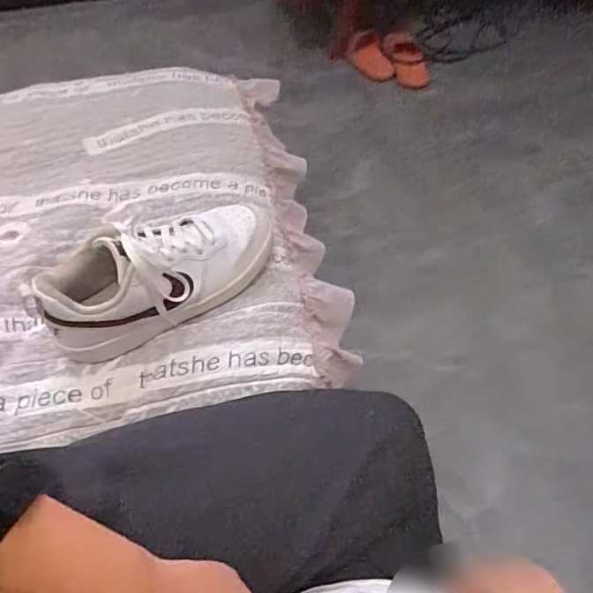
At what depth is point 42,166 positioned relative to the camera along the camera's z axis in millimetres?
653

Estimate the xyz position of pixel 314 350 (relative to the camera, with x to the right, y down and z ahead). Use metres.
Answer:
(0.019, 0.057, 0.540)

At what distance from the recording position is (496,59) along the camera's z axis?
136.0cm

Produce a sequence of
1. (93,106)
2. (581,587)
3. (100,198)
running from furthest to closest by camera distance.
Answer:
(581,587) → (93,106) → (100,198)

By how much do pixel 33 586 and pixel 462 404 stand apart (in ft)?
2.761

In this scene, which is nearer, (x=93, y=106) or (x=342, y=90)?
(x=93, y=106)

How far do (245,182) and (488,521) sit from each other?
661 millimetres

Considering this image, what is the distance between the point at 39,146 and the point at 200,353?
0.389m

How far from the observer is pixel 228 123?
72.8 centimetres

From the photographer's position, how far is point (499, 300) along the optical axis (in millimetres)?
1052

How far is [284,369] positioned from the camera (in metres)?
0.517

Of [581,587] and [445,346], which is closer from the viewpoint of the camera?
[581,587]

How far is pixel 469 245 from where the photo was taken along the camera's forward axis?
114.0 centimetres

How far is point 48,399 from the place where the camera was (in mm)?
480

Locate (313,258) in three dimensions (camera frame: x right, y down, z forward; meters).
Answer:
(0.022, -0.049, 0.668)

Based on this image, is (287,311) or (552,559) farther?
(552,559)

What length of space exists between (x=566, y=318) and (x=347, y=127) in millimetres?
788

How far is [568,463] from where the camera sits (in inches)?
34.93

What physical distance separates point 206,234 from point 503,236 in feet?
2.748

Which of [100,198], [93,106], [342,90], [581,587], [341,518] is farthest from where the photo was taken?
[342,90]

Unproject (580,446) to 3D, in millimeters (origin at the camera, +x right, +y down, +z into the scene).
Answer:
(499, 263, 901)

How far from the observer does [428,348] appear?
1.007 meters

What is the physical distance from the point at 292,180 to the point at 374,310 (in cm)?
42.9
